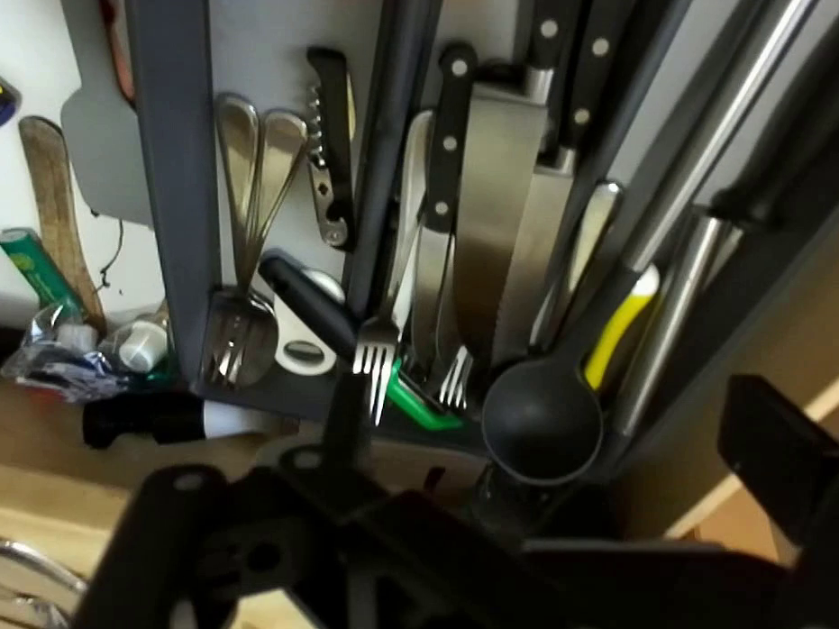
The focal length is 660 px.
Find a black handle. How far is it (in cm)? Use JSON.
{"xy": [460, 59], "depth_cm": 31.8}
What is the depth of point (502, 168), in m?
0.349
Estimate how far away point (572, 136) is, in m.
0.328
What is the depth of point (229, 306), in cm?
45.4
